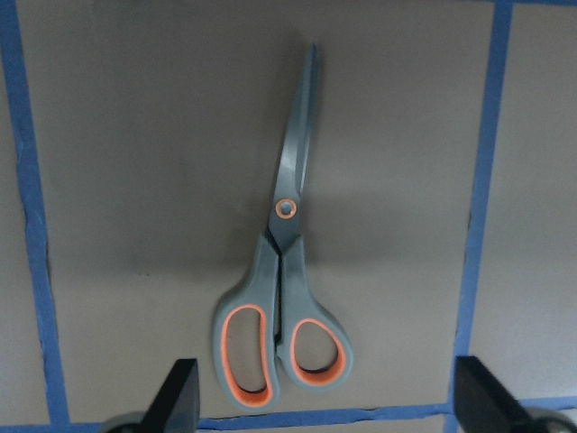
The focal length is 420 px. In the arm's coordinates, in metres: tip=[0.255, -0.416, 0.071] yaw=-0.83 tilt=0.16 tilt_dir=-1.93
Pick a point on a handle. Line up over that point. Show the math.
Handle: at (255, 295)
Where the gripper would land: (304, 294)
Gap right in the picture ≈ -0.026 m
Gap up in the picture ≈ 0.001 m
Picture right, in the arm's axes = (cos(yaw), sin(yaw)) = (cos(-0.83), sin(-0.83)) = (0.675, -0.738)
Picture up, in the arm's axes = (-sin(yaw), cos(yaw)) = (0.738, 0.675)
Move = gap right × picture right + gap up × picture up = -0.026 × (0.675, -0.738) + 0.001 × (0.738, 0.675) = (-0.017, 0.020) m
New position = tip + move = (0.255, -0.416) + (-0.017, 0.020) = (0.238, -0.396) m
Length of the move = √((-0.017)² + 0.020²) = 0.026 m
Lined up already (within 0.02 m)? 0.026 ≥ 0.02, so no
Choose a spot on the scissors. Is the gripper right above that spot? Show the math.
Scissors: at (277, 274)
Where the gripper would land: (304, 294)
Gap right in the picture ≈ -0.015 m
Gap up in the picture ≈ 0.012 m
Picture right, in the arm's axes = (cos(yaw), sin(yaw)) = (cos(-0.83), sin(-0.83)) = (0.675, -0.738)
Picture up, in the arm's axes = (-sin(yaw), cos(yaw)) = (0.738, 0.675)
Move = gap right × picture right + gap up × picture up = -0.015 × (0.675, -0.738) + 0.012 × (0.738, 0.675) = (-0.001, 0.019) m
New position = tip + move = (0.255, -0.416) + (-0.001, 0.019) = (0.254, -0.397) m
Length of the move = √((-0.001)² + 0.019²) = 0.019 m
Lined up (within 0.02 m)? 0.019 < 0.02, so yes
